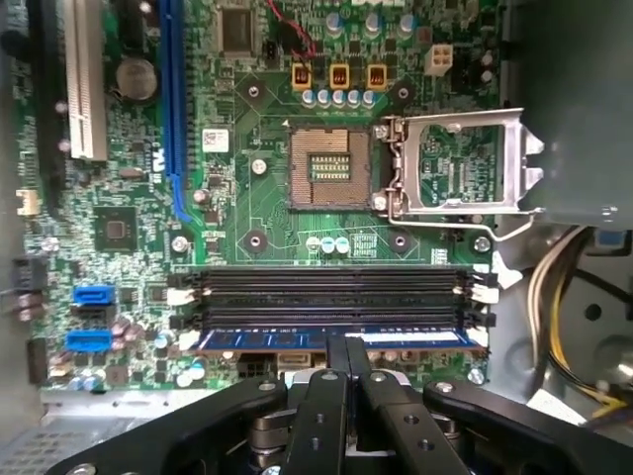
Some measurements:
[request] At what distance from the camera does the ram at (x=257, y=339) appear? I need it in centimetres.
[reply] Roughly 19.3 cm
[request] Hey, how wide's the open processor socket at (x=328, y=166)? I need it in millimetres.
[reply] Roughly 40 mm
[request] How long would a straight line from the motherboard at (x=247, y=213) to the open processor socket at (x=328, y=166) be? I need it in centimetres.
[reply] Roughly 4.8 cm
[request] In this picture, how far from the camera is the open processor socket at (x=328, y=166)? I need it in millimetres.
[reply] Roughly 199 mm
